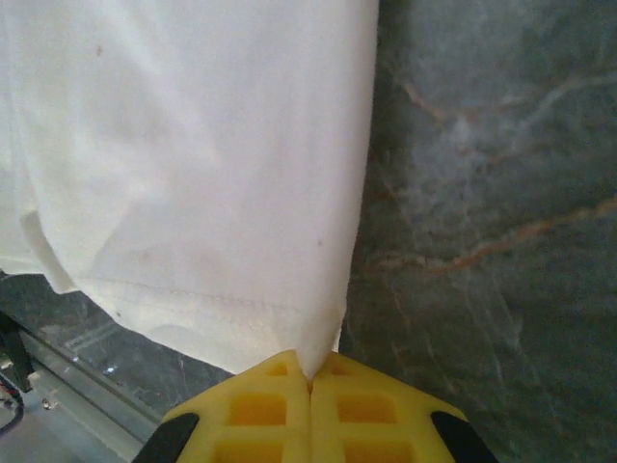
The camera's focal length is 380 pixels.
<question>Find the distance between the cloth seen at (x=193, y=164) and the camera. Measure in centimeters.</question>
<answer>10.0 centimeters</answer>
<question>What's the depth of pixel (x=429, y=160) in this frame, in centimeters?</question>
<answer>6.9 centimeters</answer>
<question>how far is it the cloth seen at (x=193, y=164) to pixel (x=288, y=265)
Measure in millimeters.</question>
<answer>37 millimeters</answer>
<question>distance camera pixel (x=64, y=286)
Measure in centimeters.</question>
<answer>15.7 centimeters</answer>
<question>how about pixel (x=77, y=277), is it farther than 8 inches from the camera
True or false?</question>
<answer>false</answer>
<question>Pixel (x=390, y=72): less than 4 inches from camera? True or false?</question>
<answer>true</answer>
